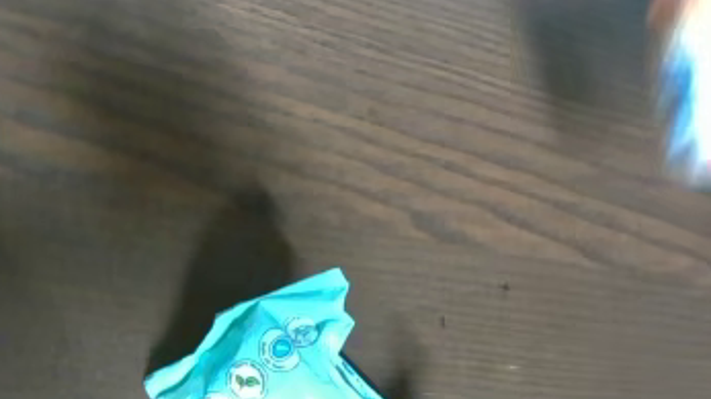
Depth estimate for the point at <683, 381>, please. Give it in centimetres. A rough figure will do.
34 cm
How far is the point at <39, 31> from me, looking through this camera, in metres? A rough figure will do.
0.25 m
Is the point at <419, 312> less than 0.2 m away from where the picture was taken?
Nope
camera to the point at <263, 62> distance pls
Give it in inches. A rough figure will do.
12 in
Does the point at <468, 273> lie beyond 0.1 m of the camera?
Yep
